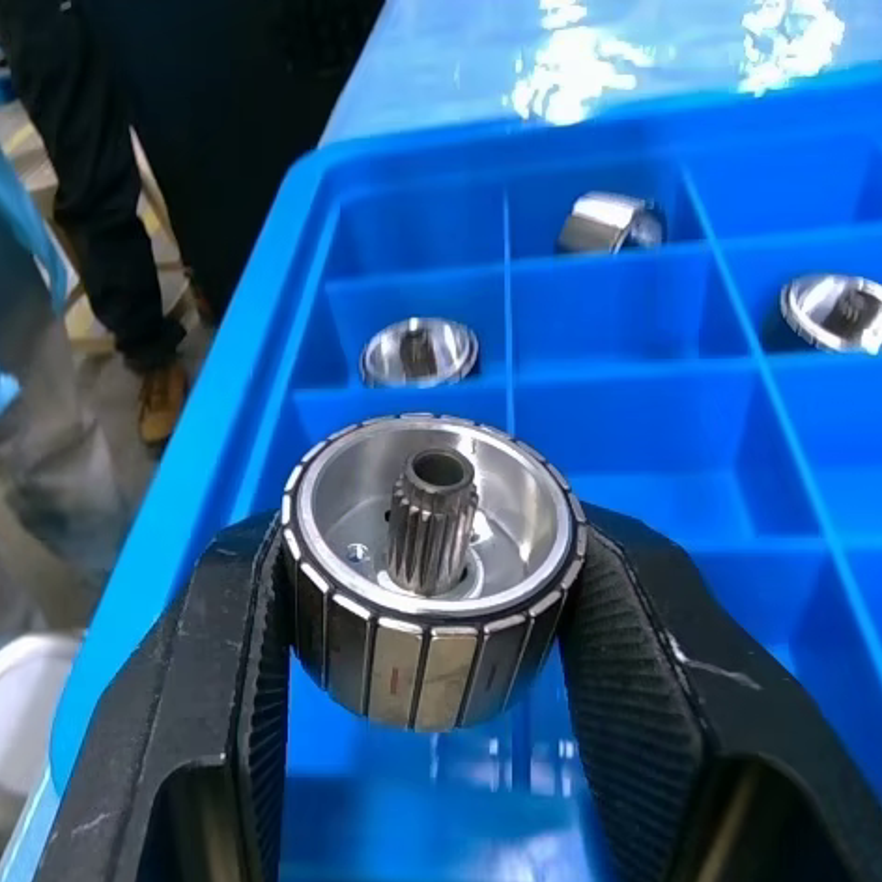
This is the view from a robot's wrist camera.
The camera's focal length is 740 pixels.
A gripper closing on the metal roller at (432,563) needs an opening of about 3.1 cm.
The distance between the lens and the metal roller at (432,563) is 7.9 cm.
